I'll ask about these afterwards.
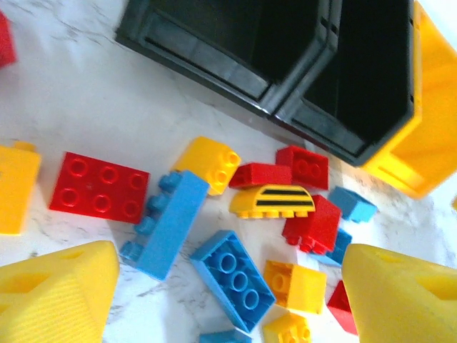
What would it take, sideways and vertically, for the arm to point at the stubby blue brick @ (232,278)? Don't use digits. Right by zero inches, then down by three inches
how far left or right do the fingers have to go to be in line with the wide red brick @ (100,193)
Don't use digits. Left by three inches
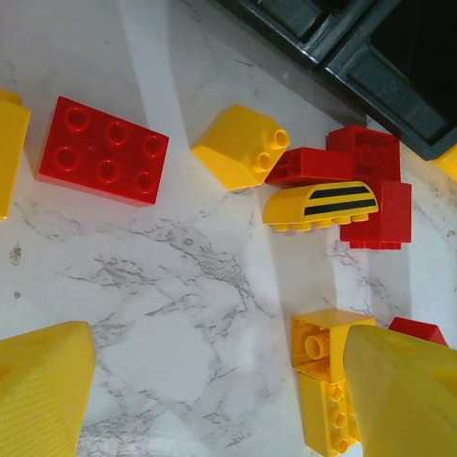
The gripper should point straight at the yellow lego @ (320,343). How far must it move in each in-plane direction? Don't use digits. Right by two inches, then down by three inches
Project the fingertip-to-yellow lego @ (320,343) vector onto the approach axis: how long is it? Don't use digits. Three inches
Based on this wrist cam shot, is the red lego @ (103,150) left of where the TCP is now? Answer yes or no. Yes
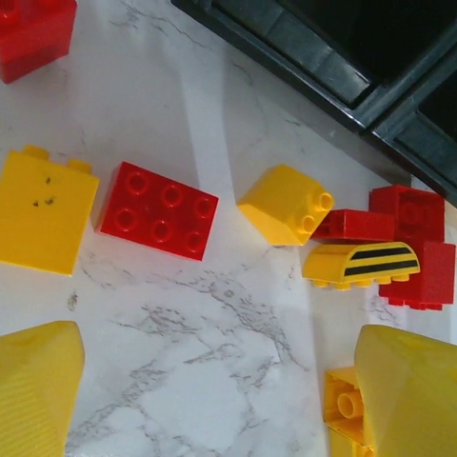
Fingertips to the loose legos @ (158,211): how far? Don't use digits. Three inches
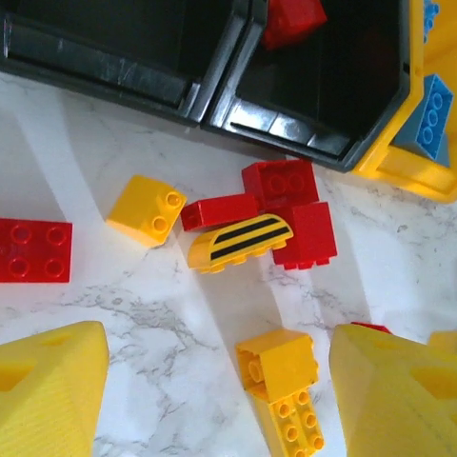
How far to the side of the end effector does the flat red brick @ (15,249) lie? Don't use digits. Left by four inches
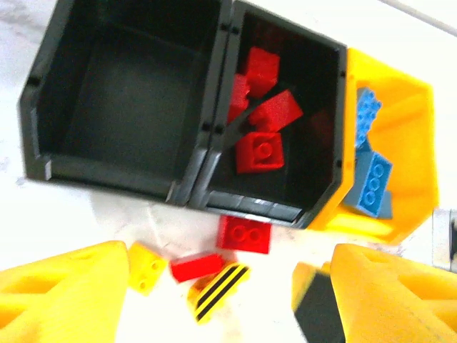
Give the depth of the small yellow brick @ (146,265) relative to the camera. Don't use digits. Nine inches
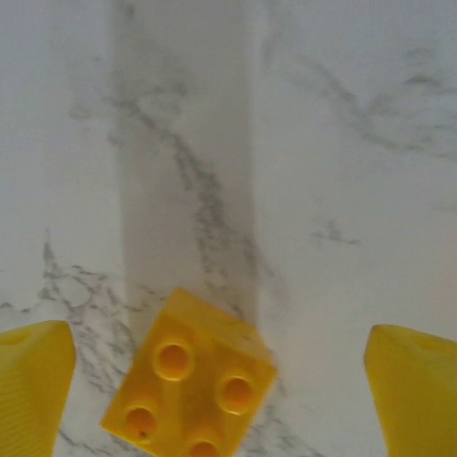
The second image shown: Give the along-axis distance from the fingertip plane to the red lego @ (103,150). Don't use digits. Three inches
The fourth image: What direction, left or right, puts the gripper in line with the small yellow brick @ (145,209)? Left
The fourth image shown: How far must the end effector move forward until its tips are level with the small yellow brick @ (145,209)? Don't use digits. Four inches
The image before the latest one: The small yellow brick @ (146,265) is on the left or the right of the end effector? Left
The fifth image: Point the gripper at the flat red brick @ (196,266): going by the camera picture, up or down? Down
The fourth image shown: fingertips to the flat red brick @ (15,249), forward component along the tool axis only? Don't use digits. Three inches
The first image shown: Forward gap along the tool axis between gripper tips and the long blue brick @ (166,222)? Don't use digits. Two inches
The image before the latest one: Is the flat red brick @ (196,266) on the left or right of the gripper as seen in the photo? Left
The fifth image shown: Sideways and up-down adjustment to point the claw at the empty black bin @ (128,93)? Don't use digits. Left by four inches, then up by zero inches
